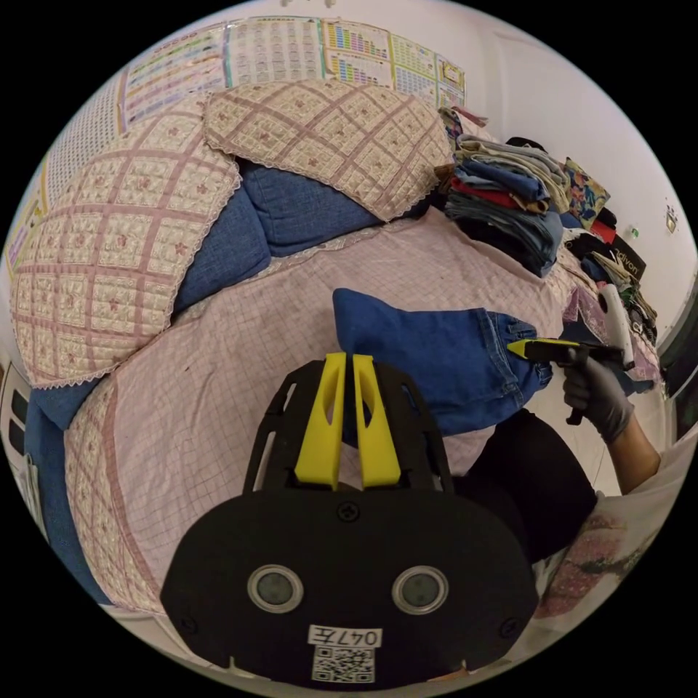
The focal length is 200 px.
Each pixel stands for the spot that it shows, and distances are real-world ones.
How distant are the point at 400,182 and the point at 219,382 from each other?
84.8 cm

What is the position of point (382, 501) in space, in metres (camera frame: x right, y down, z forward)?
(0.009, 0.041, 0.049)

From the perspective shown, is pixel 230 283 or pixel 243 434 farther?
pixel 230 283

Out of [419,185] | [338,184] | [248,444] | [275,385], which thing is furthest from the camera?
[419,185]

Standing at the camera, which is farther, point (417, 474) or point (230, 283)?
point (230, 283)

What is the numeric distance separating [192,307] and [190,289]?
0.256 feet

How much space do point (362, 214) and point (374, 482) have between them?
2.489ft

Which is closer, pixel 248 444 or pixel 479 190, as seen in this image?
pixel 248 444

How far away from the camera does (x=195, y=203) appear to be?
33.8 cm

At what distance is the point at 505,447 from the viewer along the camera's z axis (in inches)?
10.64

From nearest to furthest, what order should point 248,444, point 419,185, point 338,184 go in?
point 248,444 < point 338,184 < point 419,185

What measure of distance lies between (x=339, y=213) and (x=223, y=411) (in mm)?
637

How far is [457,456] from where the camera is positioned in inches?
10.77

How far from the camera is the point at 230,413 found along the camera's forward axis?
30.9 cm

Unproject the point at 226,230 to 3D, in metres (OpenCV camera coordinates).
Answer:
(-0.335, -0.333, 0.429)

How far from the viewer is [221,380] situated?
34.6cm

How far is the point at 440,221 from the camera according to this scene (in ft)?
2.177

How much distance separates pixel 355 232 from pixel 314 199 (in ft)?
0.708

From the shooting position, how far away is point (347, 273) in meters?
0.511

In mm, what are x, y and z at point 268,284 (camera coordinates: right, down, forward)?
(-219, -188, 500)

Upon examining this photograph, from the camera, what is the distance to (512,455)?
250 millimetres

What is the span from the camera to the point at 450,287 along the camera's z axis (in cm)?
48.2

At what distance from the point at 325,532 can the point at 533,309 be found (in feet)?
2.260
